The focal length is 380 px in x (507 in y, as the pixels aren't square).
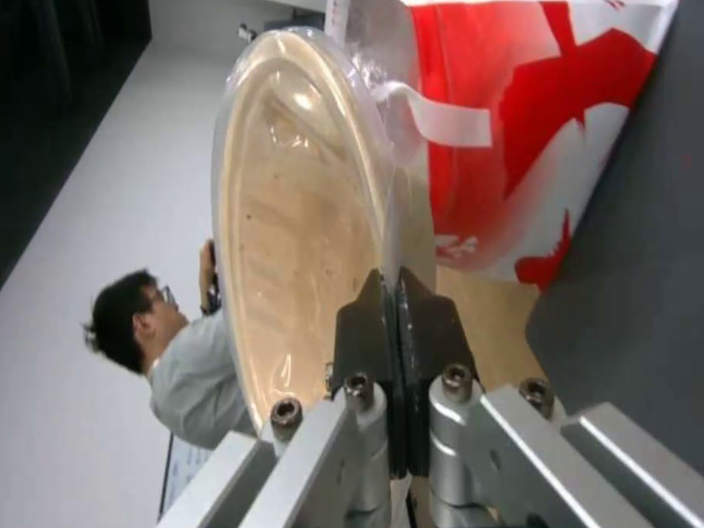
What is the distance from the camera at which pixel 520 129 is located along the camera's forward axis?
329 mm

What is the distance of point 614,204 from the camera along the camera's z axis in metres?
0.46

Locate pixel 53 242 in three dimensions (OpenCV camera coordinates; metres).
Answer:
(-2.610, -0.145, 3.315)

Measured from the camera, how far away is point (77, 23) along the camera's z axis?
4430mm

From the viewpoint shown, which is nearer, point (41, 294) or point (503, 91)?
point (503, 91)

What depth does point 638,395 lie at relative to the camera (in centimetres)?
43.6

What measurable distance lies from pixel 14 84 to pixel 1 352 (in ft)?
7.69

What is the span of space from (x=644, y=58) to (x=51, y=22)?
497.4cm

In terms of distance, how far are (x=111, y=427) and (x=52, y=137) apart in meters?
2.78

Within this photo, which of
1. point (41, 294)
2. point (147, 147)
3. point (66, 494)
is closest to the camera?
point (66, 494)

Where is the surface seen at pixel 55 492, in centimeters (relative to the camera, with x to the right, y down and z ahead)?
(-173.1, 100.0, 221.6)

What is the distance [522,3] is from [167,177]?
433.0 cm

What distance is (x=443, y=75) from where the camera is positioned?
1.007ft

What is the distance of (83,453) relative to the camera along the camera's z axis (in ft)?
7.73

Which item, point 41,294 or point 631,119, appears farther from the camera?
point 41,294

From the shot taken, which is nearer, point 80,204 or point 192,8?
point 80,204

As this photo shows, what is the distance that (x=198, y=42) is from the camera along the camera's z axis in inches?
217.43

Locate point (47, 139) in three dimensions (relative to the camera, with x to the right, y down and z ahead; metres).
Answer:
(-3.133, -0.963, 3.895)

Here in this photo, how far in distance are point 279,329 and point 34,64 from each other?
5.26 m

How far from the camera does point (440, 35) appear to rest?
31.3cm

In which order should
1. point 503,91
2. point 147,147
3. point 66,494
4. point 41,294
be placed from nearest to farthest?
point 503,91 < point 66,494 < point 41,294 < point 147,147

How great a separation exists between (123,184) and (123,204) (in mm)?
275

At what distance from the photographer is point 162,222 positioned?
12.057 ft
